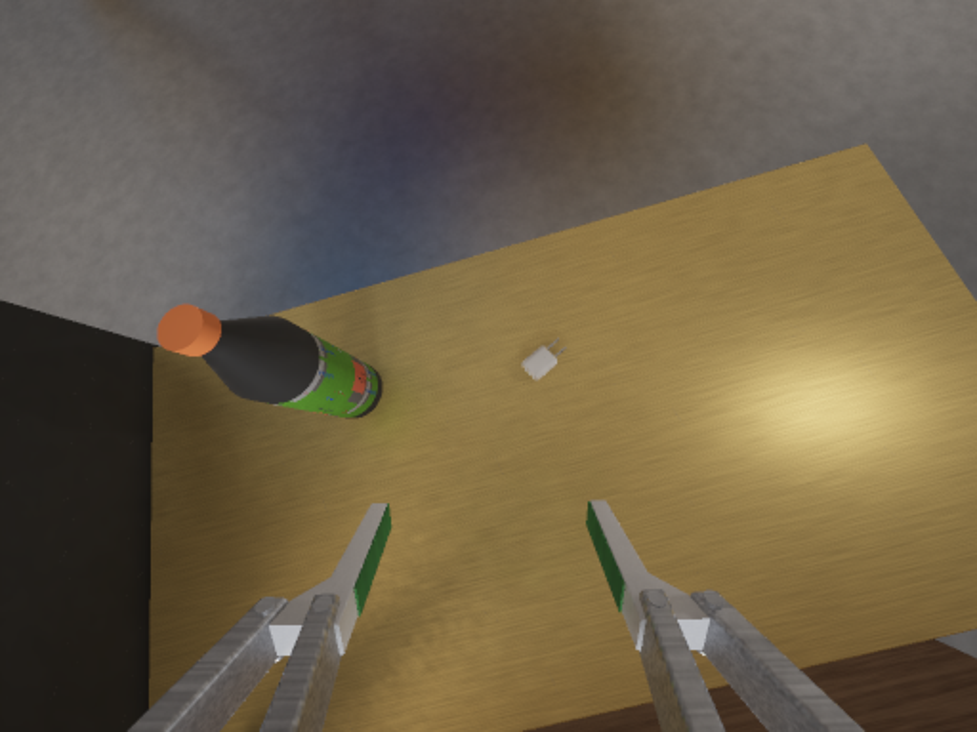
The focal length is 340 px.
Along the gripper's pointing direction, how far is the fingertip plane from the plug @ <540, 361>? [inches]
That'd be 10.3 in.
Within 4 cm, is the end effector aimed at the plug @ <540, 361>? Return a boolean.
false
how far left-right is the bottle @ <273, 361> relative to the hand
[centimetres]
Close to 15.6 cm left.
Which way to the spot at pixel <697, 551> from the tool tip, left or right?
Hmm, right.
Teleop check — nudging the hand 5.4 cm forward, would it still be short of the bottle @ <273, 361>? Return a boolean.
true
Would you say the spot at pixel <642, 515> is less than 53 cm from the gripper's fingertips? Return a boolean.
true
